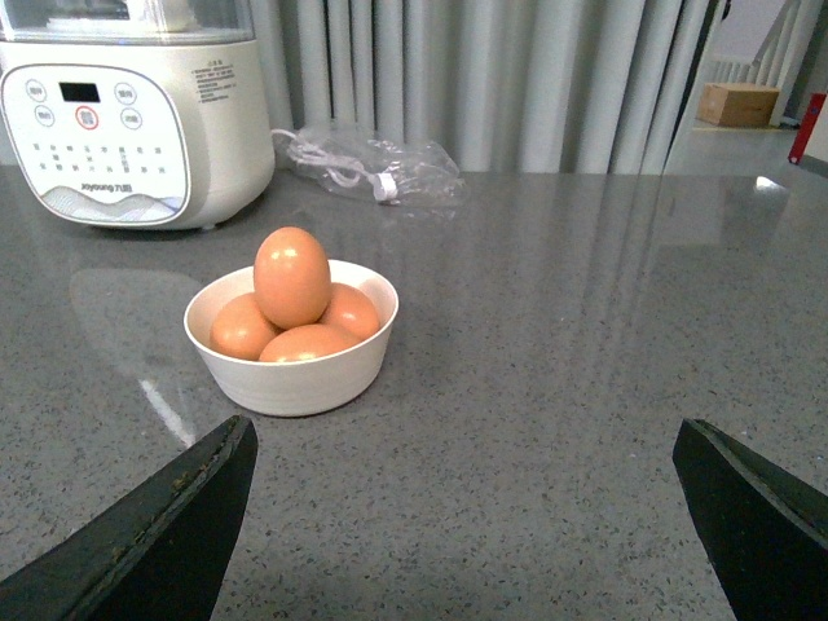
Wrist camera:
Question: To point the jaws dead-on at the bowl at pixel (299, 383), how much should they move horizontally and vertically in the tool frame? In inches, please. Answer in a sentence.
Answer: It's 2.6 in left and 3.4 in down in the gripper's frame.

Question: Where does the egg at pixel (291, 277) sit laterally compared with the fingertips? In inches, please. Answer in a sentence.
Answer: Measured left/right from the fingertips, the egg at pixel (291, 277) sits 2.9 in left.

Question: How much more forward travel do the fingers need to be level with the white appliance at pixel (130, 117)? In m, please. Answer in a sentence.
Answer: The forward distance from the fingertips along the approach axis to the white appliance at pixel (130, 117) is 0.363 m.

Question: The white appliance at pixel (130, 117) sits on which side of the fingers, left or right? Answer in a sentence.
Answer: For alignment with the white appliance at pixel (130, 117), the direction of travel is left.

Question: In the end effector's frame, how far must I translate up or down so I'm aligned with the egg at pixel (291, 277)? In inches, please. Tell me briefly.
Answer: Move the gripper 1.9 in down.

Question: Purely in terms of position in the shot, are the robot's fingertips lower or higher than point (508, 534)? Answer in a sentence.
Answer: In the shot, the robot's fingertips appear higher than point (508, 534).

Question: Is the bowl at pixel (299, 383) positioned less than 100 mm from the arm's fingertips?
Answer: nope

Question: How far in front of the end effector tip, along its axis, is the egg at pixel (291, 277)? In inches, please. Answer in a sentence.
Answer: Projected onto the approach axis, the distance from the fingertips to the egg at pixel (291, 277) comes to 6.7 in.

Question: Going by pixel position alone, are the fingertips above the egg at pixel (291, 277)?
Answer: Nope.

